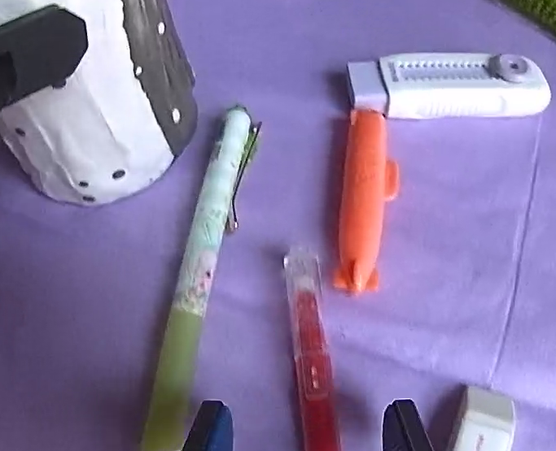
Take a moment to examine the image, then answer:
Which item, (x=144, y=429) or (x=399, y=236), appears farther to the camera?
(x=399, y=236)

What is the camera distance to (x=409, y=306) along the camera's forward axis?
0.142 m

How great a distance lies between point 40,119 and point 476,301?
0.138 meters

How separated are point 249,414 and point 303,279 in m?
0.043

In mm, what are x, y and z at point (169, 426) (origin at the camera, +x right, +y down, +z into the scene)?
(-30, 54, 127)

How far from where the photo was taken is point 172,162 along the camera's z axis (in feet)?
0.574

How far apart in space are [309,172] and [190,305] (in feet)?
0.199

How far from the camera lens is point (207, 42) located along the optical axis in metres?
0.206

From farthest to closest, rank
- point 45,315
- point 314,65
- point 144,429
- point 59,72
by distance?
point 314,65
point 45,315
point 144,429
point 59,72

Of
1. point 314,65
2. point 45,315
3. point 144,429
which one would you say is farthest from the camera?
point 314,65

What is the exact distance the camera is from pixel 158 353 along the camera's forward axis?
14.2 cm

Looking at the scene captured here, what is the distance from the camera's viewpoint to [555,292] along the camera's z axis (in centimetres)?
14.1

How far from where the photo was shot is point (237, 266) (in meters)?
0.153

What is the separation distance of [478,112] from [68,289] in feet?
0.512

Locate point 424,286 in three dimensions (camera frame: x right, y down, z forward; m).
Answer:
(0.044, 0.018, 0.145)

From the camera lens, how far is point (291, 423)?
0.424ft

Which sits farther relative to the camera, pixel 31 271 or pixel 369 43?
pixel 369 43

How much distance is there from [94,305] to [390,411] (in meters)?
0.096

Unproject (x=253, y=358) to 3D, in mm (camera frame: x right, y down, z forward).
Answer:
(-7, 38, 139)

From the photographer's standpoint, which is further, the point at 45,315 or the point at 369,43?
the point at 369,43

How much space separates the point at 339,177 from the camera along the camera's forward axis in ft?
0.546

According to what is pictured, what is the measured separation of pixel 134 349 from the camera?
0.143 meters

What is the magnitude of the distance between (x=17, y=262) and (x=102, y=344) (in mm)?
49
